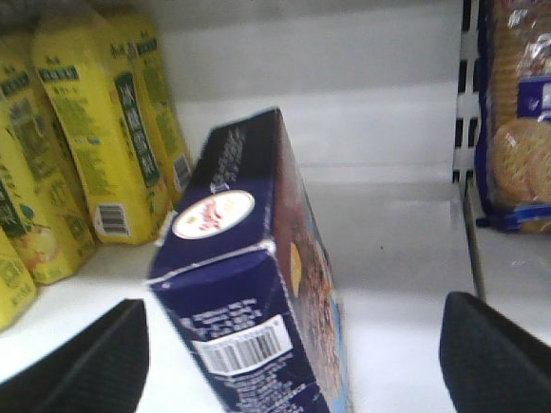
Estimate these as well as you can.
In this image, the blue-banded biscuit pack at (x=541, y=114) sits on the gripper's right.
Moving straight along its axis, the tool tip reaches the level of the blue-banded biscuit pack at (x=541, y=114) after 21cm.
